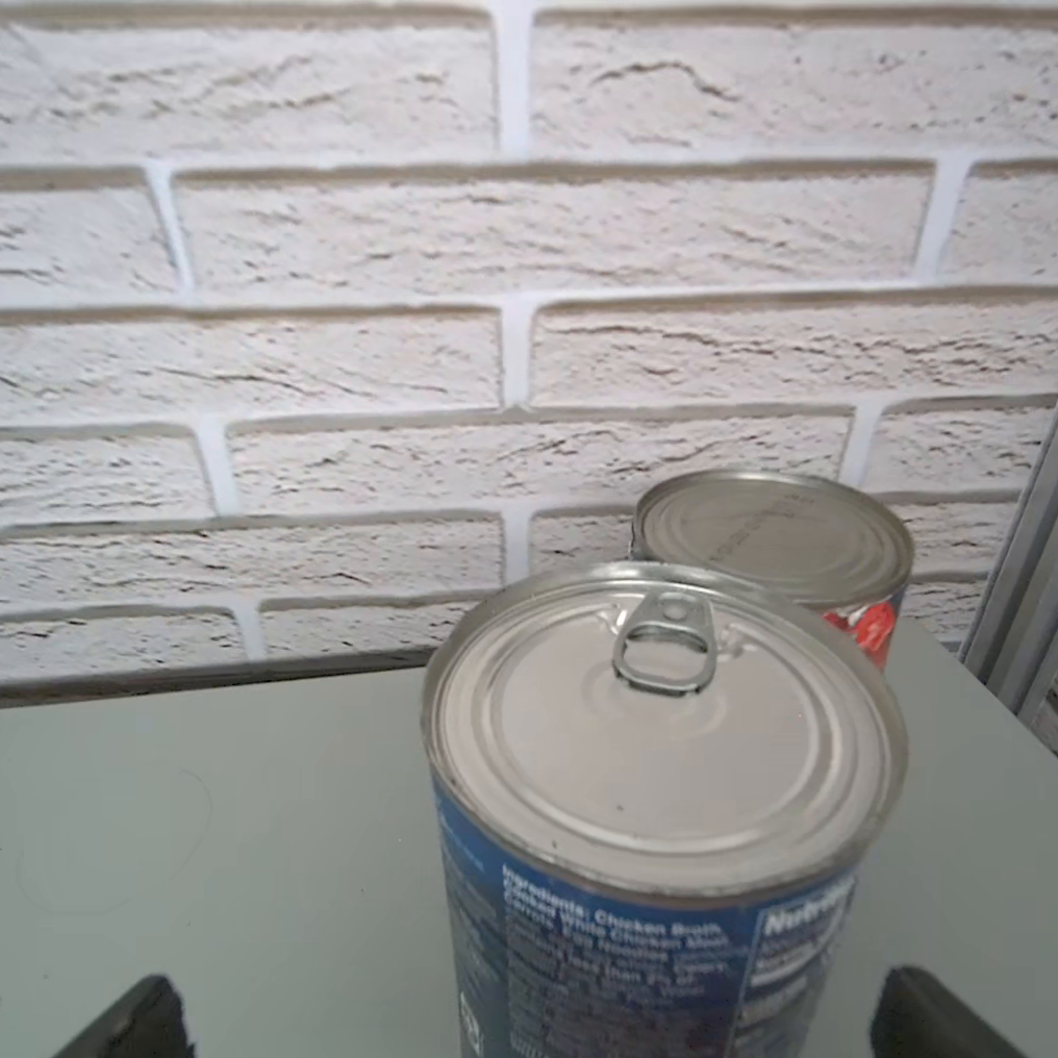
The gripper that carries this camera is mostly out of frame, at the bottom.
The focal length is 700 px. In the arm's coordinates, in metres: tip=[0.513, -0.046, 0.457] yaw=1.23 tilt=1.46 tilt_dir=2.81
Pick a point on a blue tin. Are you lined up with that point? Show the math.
Blue tin: at (651, 920)
Going straight down, the gripper lands: below the picture
Error right in the picture ≈ 0.019 m
Error up in the picture ≈ 0.009 m
Picture right, in the arm's axes = (cos(yaw), sin(yaw)) = (cos(1.23), sin(1.23)) = (0.334, 0.942)
Picture up, in the arm's axes = (-sin(yaw), cos(yaw)) = (-0.942, 0.334)
Move = error right × picture right + error up × picture up = 0.019 × (0.334, 0.942) + 0.009 × (-0.942, 0.334) = (-0.002, 0.021) m
Target = tip + move = (0.513, -0.046) + (-0.002, 0.021) = (0.511, -0.025) m
Length of the move = √((-0.002)² + 0.021²) = 0.021 m
Lined up (within 0.02 m)? 0.021 ≥ 0.02, so no
